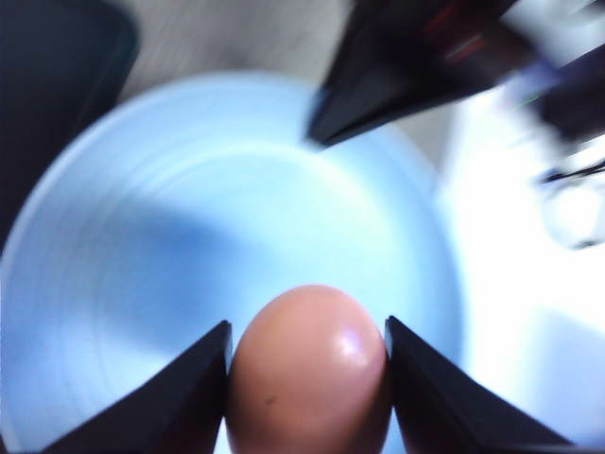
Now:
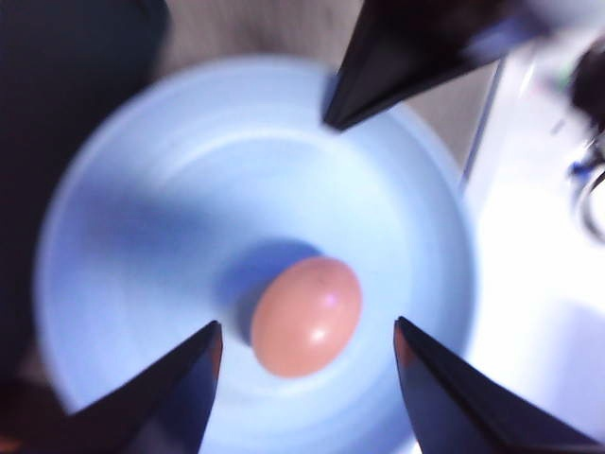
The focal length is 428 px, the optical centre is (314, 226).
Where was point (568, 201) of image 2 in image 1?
[538, 208]
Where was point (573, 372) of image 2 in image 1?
[557, 377]
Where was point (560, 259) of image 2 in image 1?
[536, 266]
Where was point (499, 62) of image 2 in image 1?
hidden
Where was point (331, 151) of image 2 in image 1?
[314, 164]
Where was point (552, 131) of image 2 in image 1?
[520, 144]
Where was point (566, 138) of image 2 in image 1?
[529, 150]
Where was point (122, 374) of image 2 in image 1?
[101, 407]
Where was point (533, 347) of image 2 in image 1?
[518, 355]
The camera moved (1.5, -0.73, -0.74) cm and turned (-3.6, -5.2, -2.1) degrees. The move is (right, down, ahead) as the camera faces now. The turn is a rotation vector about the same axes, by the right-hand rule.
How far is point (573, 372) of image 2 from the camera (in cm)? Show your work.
Match in image 1: (557, 377)
Lens distortion: small
With the camera's turn undone = (557, 377) rotated by (3.6, 5.2, 2.1) degrees = (600, 365)
Shift in x = 600 - 573 = 27 px
Pixels from centre = 600 - 314 = 286 px
Depth = (focal length * move right - pixels from centre * move ahead) / shift = (428 * 1.5 - 286 * (-0.74)) / 27 = (642 - (-211.64)) / 27 = 853.64 / 27 = 31.6 cm
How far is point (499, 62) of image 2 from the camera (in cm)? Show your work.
Match in image 1: hidden, so can't triangulate
Depth by eye: about 33.3 cm
